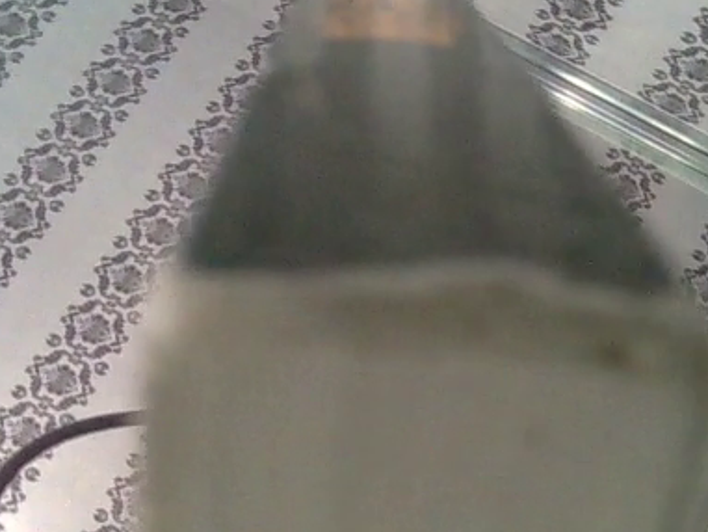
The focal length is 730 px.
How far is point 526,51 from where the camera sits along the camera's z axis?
82.6cm

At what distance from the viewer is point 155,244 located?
757 mm

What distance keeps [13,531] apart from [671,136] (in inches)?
30.81

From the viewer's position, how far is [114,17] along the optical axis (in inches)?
32.66

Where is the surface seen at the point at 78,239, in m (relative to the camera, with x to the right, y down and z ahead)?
(-0.281, -0.027, 0.753)

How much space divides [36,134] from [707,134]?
0.712m

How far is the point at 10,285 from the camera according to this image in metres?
0.734

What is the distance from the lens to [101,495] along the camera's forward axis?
2.227 ft

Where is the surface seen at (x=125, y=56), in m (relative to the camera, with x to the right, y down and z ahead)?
(-0.248, -0.226, 0.817)

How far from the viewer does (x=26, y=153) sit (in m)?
0.777

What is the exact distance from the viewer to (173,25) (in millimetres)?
832

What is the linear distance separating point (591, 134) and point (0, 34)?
65.5 centimetres

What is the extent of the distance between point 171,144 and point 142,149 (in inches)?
1.24

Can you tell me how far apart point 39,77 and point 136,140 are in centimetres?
12.8

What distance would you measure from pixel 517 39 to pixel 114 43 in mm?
441

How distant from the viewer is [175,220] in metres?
0.766

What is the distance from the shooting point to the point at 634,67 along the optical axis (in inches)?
30.33

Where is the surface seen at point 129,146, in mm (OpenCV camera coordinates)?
(-238, -125, 787)
